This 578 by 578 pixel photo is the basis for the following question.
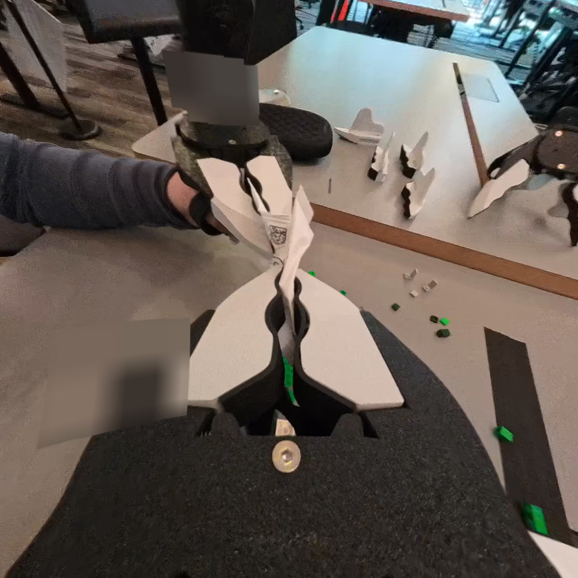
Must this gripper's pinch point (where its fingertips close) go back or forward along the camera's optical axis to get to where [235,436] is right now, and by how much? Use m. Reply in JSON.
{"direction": "back", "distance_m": 0.088}

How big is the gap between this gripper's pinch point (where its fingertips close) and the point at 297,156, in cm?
33.5

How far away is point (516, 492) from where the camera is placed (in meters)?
0.207

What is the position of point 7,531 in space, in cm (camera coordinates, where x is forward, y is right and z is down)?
(16.9, -19.6, 16.9)

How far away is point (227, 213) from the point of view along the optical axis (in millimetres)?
162

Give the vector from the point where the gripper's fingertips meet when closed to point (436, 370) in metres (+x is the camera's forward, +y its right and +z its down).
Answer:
(0.119, 0.160, 0.097)

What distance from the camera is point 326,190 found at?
1.242 ft

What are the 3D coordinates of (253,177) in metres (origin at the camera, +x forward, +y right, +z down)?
(0.181, -0.027, -0.083)

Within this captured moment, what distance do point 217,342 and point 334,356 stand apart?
0.038 metres

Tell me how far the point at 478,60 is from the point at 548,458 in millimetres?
1402

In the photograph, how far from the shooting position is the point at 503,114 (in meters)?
0.648

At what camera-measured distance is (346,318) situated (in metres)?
0.092

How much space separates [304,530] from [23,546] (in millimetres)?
261

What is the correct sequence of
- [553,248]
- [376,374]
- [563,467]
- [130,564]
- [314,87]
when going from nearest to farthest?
1. [130,564]
2. [376,374]
3. [563,467]
4. [553,248]
5. [314,87]

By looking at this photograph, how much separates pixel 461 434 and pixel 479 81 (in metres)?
1.186

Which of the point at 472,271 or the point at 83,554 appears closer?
the point at 83,554

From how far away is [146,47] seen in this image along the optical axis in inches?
18.92

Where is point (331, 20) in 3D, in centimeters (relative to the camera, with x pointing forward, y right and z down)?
(214.4, 37.7, -237.0)

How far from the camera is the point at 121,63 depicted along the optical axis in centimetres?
243.2

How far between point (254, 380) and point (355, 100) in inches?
29.55

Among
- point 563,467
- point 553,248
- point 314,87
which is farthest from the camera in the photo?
point 314,87

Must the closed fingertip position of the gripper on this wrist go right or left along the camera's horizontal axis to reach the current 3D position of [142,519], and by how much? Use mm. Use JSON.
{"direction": "left", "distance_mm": 25}

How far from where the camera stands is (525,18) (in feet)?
11.688

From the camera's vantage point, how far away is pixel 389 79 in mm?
720

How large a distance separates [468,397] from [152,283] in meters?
0.370

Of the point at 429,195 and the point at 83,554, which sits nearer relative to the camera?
the point at 83,554

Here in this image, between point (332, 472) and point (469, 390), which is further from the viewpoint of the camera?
point (469, 390)
